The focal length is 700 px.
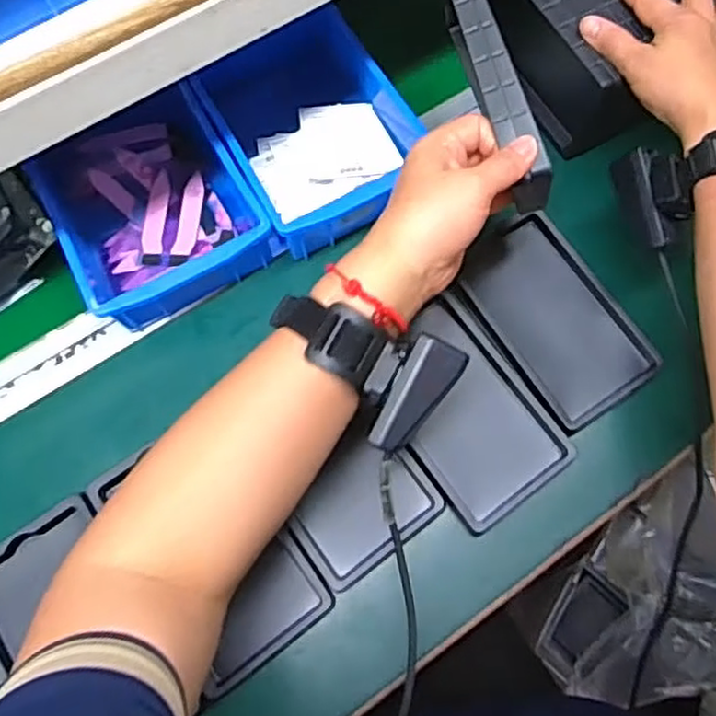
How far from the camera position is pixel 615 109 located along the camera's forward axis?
0.531m

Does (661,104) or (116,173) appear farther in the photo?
(116,173)

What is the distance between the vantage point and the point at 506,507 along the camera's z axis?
483 millimetres

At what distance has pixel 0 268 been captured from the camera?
53.9 cm

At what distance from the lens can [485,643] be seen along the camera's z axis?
2.163ft

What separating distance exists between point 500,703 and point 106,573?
1.452ft

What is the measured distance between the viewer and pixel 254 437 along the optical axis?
36.3 centimetres

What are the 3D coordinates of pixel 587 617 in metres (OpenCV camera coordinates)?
(0.268, 0.300, 0.827)

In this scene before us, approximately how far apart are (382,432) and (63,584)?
0.170 meters

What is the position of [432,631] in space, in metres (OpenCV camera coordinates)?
(0.049, 0.178, 0.473)

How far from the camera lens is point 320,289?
38.4cm

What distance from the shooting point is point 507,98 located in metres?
0.402

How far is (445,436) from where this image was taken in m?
0.502

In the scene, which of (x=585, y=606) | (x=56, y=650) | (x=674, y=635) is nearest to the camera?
(x=56, y=650)

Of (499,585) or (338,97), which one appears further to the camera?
(338,97)

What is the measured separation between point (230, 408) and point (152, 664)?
0.117m

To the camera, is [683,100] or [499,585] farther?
[499,585]

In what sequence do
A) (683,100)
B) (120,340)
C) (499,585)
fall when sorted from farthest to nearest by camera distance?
(120,340)
(499,585)
(683,100)

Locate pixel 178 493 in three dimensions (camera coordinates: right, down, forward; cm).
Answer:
(-8.7, 6.5, 35.3)

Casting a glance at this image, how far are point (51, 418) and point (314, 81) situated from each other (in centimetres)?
32.4

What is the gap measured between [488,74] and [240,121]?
0.759 ft

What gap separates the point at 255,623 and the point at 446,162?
1.027 feet

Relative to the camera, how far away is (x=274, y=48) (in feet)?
1.760
